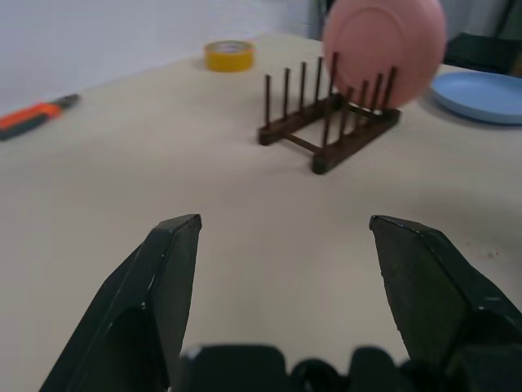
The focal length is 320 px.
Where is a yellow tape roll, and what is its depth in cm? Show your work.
Position in the image: (228, 56)
Edge pixels: (205, 56), (254, 56)
Size in the image = 254 - 205 = 49 px
Real size ≈ 10.1 cm
Depth = focal length * real size / size in the image = 320 * 10.1 / 49 = 66.0 cm
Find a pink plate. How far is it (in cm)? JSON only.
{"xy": [383, 49], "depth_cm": 40.7}
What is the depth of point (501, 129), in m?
0.47
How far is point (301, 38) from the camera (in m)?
0.83
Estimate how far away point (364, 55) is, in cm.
42.4
